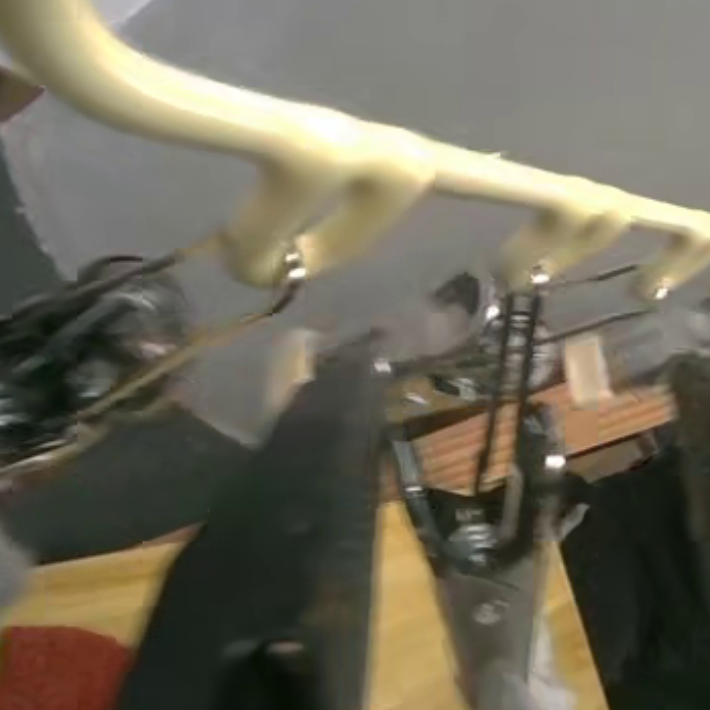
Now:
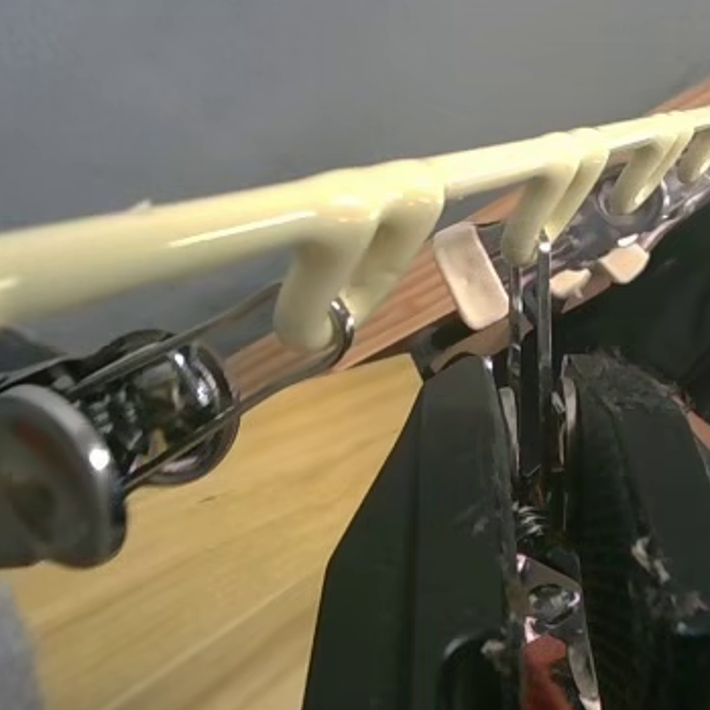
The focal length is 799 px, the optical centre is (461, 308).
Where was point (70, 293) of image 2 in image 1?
moved
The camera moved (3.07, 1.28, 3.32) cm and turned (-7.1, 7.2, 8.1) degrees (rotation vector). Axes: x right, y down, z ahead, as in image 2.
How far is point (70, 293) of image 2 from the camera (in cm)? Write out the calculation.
In image 1: it moved, so can't triangulate
Depth by eye ≈ 6.9 cm
